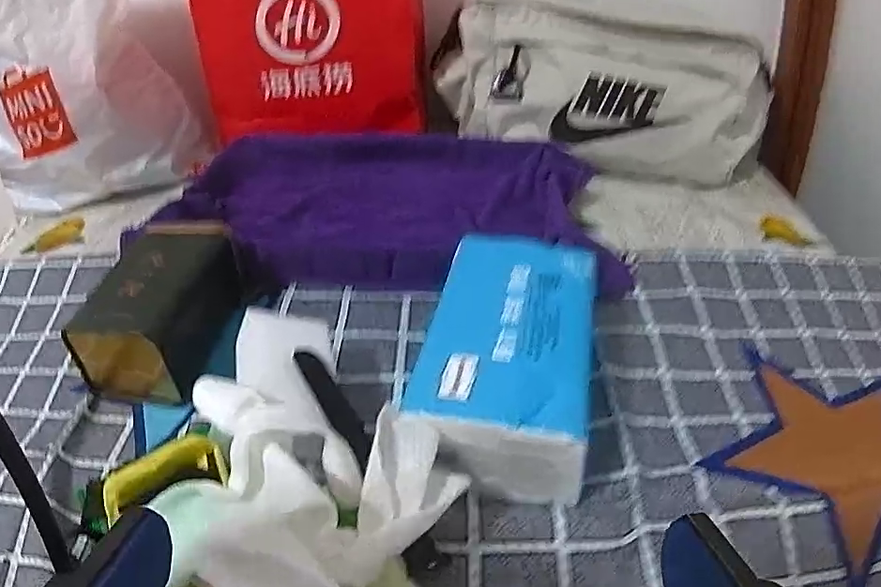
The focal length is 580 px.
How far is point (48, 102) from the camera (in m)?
0.448
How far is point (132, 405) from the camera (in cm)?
34.8
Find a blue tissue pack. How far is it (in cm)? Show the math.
Pixel: (508, 357)
Opposite edges: (416, 357), (591, 378)
Apparent size = √((591 − 416)² + (378 − 357)²) = 176 px
Physical size ≈ 8.6 cm
Distance = focal length × physical size / apparent size = 580 × 8.6 / 176 = 28.3 cm
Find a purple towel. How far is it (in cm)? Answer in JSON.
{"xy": [395, 200], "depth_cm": 51.0}
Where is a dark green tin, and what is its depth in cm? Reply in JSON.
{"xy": [151, 311], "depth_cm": 32.0}
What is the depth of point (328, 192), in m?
0.525
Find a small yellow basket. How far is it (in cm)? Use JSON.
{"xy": [161, 472], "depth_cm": 26.6}
